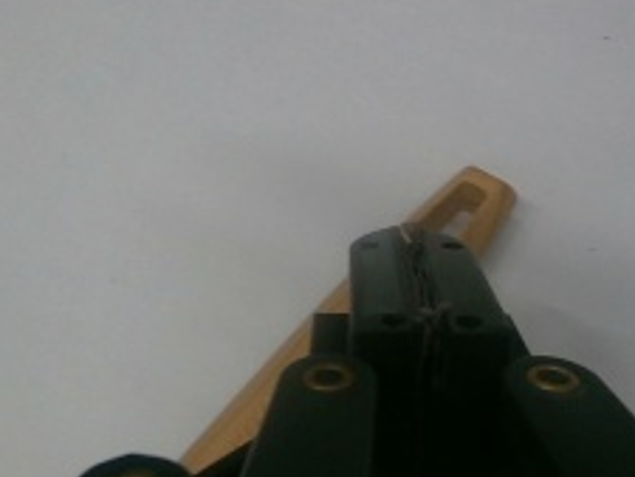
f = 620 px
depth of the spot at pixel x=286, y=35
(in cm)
20 cm.

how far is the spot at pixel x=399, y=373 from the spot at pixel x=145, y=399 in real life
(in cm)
9 cm.

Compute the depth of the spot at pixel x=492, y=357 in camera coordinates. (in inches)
3 in.

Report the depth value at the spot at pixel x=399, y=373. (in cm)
8 cm.

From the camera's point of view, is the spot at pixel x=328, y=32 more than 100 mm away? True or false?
True.

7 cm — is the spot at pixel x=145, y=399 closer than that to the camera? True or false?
False.

